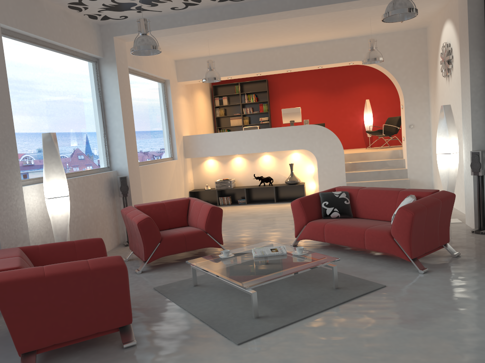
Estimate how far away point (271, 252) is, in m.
4.457
